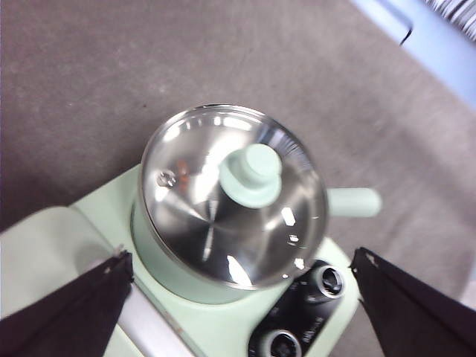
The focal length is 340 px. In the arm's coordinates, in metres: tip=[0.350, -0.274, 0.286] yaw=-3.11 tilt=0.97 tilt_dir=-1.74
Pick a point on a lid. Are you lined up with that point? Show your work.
Lid: at (235, 208)
Where the gripper would land if it went straight down: (170, 349)
Gap right in the image ≈ 0.021 m
Gap up in the image ≈ 0.076 m
Image right, in the arm's axes = (cos(yaw), sin(yaw)) = (cos(-3.11), sin(-3.11)) = (-1.000, -0.032)
Image up, in the arm's axes = (-sin(yaw), cos(yaw)) = (0.032, -1.000)
Move = gap right × image right + gap up × image up = 0.021 × (-1.000, -0.032) + 0.076 × (0.032, -1.000) = (-0.019, -0.077) m
Target = tip + move = (0.350, -0.274) + (-0.019, -0.077) = (0.331, -0.351) m
Length of the move = √((-0.019)² + (-0.077)²) = 0.079 m
Lined up (within 0.02 m)? 0.079 ≥ 0.02, so no
